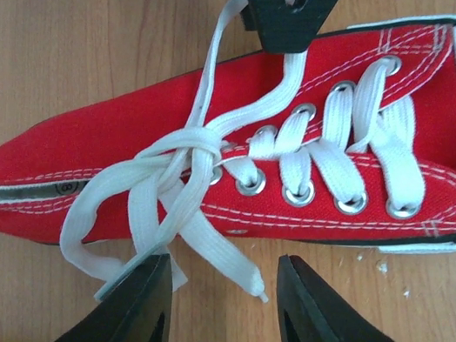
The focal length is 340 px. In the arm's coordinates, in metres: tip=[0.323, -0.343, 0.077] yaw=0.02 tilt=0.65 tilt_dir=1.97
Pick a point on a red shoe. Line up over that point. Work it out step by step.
Red shoe: pixel (387, 161)
Going straight down, the gripper lands at: (242, 265)
Offset right in the image ~ 0.047 m
Offset up in the image ~ 0.033 m
Image right, in the arm's axes = (cos(yaw), sin(yaw)) = (cos(0.02), sin(0.02)) = (1.000, 0.020)
Image up, in the arm's axes = (-sin(yaw), cos(yaw)) = (-0.020, 1.000)
Move = offset right * image right + offset up * image up = 0.047 * (1.000, 0.020) + 0.033 * (-0.020, 1.000) = (0.046, 0.034) m
Target = tip + move = (0.323, -0.343) + (0.046, 0.034) = (0.369, -0.309) m
Distance to move = sqrt(0.046**2 + 0.034**2) = 0.057 m
Lined up before moving (within 0.02 m)? 0.057 >= 0.02, so no
